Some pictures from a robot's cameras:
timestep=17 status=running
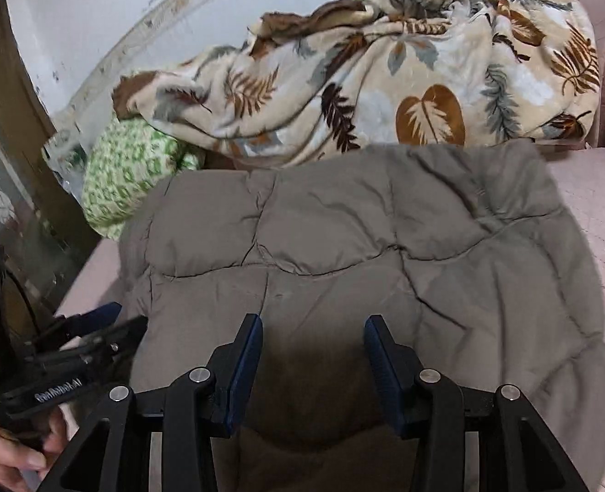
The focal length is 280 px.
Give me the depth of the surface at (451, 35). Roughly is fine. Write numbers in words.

thirty-three centimetres

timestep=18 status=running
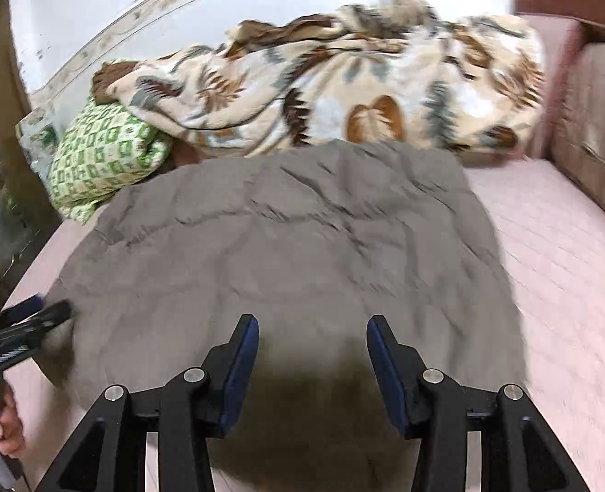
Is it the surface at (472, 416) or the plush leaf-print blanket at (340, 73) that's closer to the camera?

the surface at (472, 416)

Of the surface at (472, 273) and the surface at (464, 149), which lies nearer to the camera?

the surface at (472, 273)

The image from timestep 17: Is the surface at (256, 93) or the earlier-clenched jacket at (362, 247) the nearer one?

the earlier-clenched jacket at (362, 247)

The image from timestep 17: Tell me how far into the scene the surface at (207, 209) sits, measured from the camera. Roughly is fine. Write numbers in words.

twenty centimetres

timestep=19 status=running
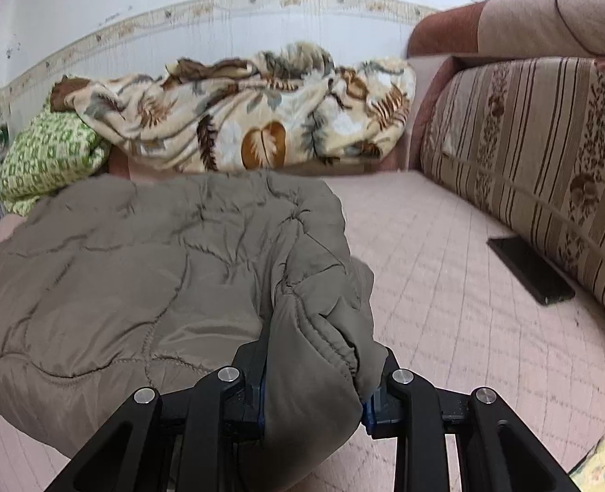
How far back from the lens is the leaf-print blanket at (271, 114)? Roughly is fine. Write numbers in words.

sixty-two centimetres

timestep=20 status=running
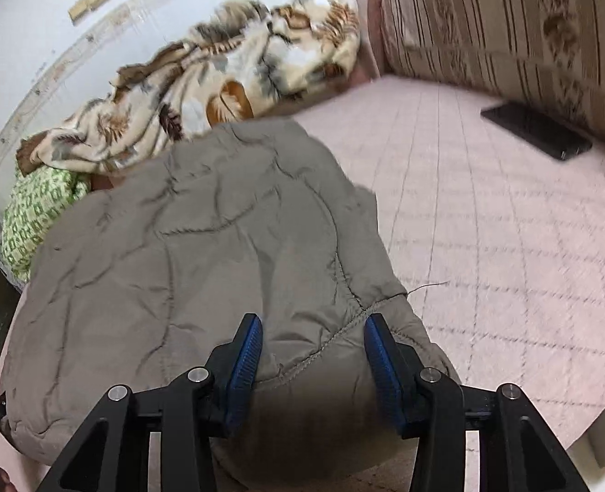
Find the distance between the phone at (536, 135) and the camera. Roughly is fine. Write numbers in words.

twenty-three centimetres

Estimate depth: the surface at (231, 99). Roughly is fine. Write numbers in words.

fifty-five centimetres

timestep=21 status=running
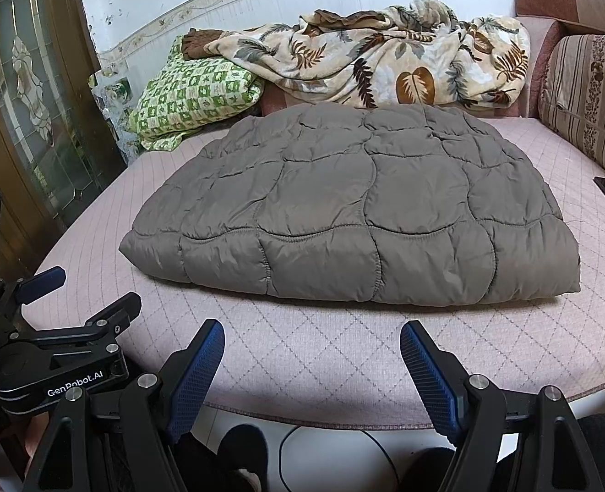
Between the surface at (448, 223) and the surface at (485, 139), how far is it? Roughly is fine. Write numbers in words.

nineteen centimetres

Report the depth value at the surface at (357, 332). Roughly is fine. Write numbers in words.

twenty-five centimetres

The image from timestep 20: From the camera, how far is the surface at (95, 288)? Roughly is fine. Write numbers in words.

fifteen centimetres

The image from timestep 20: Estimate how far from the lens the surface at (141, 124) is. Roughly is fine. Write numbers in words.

fifty-six centimetres

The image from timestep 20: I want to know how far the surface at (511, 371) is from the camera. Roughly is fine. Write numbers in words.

eleven centimetres

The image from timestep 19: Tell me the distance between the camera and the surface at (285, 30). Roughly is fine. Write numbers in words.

seventy-five centimetres

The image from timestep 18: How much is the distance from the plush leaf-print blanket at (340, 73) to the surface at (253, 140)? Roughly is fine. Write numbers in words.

twenty-one centimetres

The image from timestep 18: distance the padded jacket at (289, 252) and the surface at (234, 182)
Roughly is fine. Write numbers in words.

twelve centimetres

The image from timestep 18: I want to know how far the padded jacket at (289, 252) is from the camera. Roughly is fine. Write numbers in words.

twenty centimetres

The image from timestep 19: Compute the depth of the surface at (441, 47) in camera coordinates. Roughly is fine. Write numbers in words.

sixty centimetres

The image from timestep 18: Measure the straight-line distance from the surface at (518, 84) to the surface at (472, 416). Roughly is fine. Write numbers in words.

fifty-nine centimetres

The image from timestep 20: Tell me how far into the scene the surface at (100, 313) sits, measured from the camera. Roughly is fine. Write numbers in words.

thirteen centimetres

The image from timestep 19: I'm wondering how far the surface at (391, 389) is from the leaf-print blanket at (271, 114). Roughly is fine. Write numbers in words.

sixty-six centimetres

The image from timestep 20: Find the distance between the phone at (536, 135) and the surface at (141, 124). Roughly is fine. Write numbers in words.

seventy-seven centimetres

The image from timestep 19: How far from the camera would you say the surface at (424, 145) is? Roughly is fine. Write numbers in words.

sixty-seven centimetres

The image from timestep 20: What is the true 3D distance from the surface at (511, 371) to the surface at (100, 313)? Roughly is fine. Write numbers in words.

twenty-four centimetres

